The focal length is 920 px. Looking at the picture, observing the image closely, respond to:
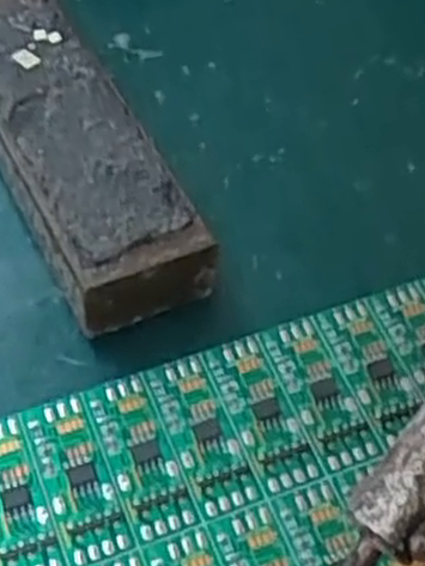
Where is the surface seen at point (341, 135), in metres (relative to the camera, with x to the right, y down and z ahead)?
(0.031, -0.035, 0.222)

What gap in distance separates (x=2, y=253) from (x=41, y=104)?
0.107 feet

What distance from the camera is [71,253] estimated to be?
0.173 m

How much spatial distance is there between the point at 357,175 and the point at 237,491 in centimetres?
8.6

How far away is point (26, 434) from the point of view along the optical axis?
16.8 centimetres

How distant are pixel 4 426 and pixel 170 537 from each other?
3.7 cm

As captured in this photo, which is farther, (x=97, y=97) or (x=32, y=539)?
(x=97, y=97)

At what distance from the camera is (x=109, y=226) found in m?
0.176

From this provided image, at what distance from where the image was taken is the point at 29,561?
154 mm

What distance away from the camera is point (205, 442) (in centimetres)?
16.8

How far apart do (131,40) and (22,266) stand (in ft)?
0.249

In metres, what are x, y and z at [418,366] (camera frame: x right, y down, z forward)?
(0.040, 0.016, 0.180)

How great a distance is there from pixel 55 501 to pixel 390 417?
2.51 inches

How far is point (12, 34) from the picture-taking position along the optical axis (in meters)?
0.210

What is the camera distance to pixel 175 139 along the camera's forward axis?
219 mm

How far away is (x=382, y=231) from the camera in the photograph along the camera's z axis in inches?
8.02

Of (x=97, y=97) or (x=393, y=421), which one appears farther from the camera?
(x=97, y=97)

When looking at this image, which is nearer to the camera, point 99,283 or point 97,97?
point 99,283

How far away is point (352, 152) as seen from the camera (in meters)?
0.219

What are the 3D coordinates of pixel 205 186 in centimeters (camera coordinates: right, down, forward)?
(-0.2, -2.2, 20.9)
